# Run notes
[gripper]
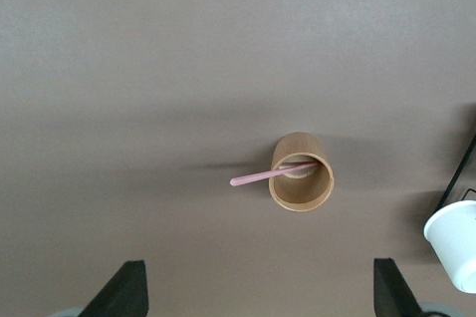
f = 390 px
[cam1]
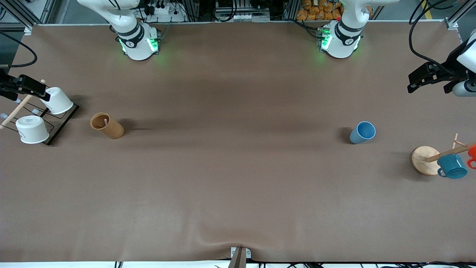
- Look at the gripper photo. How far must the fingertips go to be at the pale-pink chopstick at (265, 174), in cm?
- About 32 cm.
